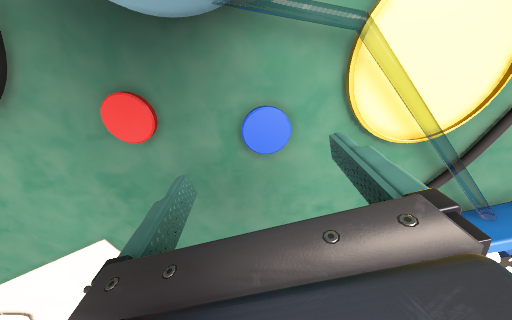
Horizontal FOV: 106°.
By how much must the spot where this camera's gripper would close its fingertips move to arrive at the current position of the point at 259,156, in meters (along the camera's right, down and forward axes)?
(0.003, -0.009, 0.108)

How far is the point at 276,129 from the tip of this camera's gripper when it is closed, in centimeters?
9.3

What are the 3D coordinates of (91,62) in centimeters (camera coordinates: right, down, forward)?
(-17.4, -10.3, 20.7)

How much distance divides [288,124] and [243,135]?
0.055 m

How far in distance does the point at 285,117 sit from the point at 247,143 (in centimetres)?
5.5

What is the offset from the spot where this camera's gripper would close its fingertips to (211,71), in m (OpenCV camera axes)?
(-0.050, -0.101, 0.060)

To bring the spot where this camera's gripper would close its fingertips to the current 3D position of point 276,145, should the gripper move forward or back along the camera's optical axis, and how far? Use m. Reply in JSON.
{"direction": "forward", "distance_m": 0.090}

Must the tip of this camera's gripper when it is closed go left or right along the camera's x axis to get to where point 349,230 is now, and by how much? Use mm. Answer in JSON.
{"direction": "right", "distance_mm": 25}

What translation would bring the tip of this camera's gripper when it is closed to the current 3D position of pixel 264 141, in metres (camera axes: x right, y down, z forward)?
(0.008, -0.027, 0.088)

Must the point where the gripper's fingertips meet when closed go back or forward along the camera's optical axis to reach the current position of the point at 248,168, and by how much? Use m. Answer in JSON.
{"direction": "forward", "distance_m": 0.116}

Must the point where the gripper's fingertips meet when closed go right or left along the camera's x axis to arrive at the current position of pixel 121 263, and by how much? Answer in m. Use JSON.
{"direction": "left", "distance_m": 0.051}

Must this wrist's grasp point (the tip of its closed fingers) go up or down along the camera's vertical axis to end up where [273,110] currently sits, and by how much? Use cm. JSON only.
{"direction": "up", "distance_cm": 6.1}

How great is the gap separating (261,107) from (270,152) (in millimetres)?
57

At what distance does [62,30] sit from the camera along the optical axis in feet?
0.636

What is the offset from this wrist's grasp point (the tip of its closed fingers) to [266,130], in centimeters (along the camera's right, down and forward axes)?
(1.1, -4.0, 8.1)

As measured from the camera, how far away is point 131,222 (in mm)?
310

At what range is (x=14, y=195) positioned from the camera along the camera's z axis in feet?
0.928

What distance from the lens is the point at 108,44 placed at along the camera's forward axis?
0.200 metres

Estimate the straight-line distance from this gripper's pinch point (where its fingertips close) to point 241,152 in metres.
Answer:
0.108

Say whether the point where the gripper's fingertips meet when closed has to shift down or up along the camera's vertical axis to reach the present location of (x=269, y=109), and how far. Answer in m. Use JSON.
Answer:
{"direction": "up", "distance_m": 0.062}
